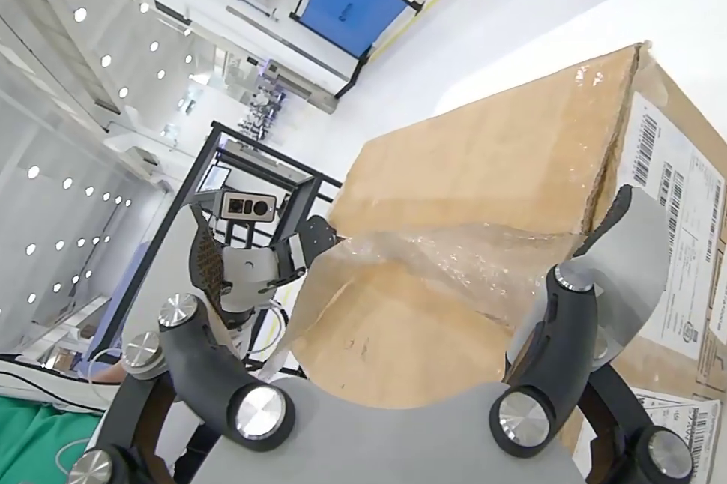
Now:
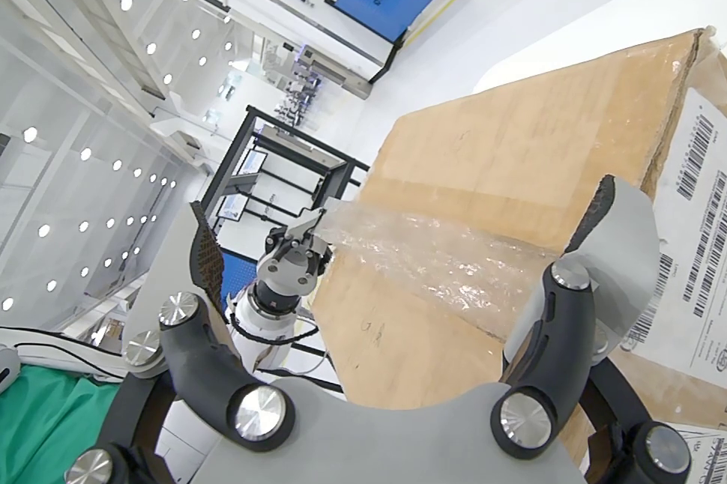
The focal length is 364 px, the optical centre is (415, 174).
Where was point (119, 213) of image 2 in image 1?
[69, 234]
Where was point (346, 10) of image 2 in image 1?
[311, 25]
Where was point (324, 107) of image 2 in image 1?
[289, 121]
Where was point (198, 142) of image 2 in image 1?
[155, 158]
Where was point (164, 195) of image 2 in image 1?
[118, 214]
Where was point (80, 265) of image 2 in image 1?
[27, 291]
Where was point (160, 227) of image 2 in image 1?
[114, 248]
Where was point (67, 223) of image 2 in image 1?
[12, 246]
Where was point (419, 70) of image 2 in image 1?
[384, 85]
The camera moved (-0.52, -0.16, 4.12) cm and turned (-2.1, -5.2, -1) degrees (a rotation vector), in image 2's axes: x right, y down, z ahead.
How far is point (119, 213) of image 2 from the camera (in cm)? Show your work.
Match in image 1: (69, 234)
Lens distortion: too large to triangulate
Depth ≈ 518.1 cm
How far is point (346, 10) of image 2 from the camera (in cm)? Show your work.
Match in image 1: (311, 25)
Lens distortion: small
Without the rotation = (311, 25) rotated by (2.1, 5.2, 1) degrees = (347, 11)
Parallax in x = 347 - 346 = 1 px, too small to triangulate
Depth ≈ 466.8 cm
